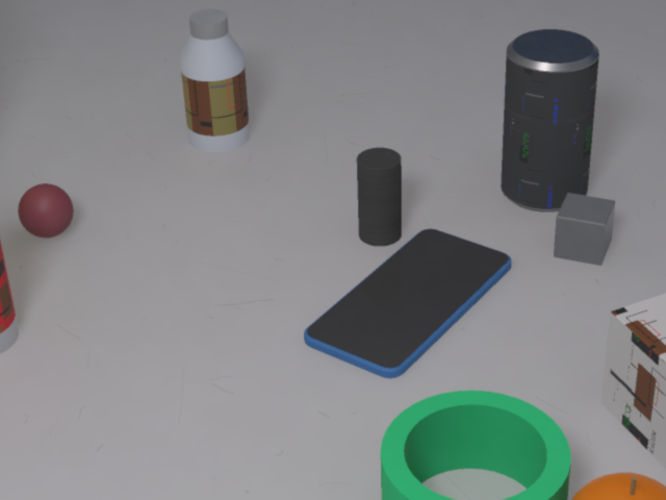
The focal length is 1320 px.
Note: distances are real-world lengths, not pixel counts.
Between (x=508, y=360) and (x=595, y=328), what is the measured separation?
0.07m

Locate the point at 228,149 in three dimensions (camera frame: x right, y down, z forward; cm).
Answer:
(-8.5, -8.2, 108.0)

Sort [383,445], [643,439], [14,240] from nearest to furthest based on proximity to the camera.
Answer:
[383,445], [643,439], [14,240]

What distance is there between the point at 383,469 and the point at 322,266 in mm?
266

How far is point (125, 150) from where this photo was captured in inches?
42.82

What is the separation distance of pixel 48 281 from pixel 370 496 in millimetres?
313

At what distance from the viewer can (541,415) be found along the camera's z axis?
72.4 centimetres

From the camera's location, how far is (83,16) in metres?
1.32

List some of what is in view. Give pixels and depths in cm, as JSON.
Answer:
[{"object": "block", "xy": [584, 228], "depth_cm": 91.4}, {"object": "phone", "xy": [407, 302], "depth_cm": 88.3}, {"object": "can", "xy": [547, 118], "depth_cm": 93.9}]

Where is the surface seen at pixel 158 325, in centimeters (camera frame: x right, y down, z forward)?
(-11.6, 5.0, 88.6)

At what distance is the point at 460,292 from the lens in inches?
35.09

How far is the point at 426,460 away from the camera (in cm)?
74.5

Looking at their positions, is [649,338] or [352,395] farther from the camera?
[352,395]

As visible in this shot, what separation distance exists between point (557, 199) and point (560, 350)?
165 millimetres

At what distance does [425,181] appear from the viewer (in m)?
1.03

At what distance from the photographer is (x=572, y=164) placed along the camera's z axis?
3.161 feet

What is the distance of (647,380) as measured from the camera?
746 millimetres
